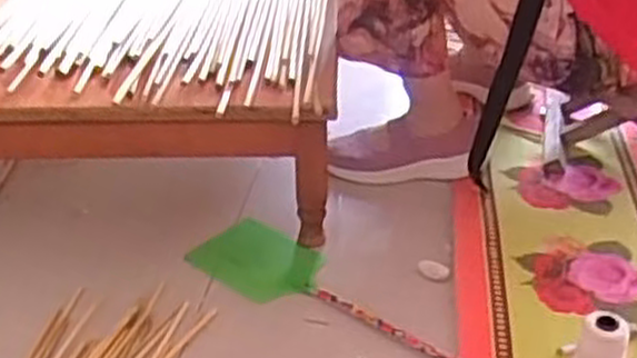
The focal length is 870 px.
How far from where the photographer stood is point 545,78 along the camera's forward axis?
4.085 feet

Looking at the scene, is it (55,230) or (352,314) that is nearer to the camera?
(352,314)

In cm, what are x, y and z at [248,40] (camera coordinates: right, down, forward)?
(-9.8, -19.2, 121.6)

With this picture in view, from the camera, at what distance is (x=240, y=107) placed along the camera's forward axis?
43.22 inches

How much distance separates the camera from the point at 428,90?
4.421ft

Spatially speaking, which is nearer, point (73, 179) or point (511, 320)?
point (511, 320)

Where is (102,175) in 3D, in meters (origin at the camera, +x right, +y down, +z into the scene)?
(-0.334, -0.006, 1.336)

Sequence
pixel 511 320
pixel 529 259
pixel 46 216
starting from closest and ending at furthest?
pixel 511 320 → pixel 529 259 → pixel 46 216

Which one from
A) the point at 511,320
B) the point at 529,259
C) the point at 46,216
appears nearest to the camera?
the point at 511,320

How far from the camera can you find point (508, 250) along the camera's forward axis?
119.2 cm

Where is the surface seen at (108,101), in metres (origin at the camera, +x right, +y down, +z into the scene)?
(-0.269, -0.098, 1.109)

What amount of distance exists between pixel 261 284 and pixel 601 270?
0.461 metres

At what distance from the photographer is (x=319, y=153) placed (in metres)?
1.151

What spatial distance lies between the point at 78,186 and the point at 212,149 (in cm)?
30.8

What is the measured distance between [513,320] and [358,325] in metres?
0.194

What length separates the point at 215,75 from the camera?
1162mm

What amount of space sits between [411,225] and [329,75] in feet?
1.164

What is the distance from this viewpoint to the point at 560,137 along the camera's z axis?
1437mm

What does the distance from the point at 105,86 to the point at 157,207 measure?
0.901 feet

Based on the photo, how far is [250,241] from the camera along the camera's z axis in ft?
4.081

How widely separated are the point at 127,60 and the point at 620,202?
0.755 meters

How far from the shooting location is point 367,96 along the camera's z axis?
5.253 ft

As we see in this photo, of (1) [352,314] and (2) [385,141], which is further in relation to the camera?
(2) [385,141]
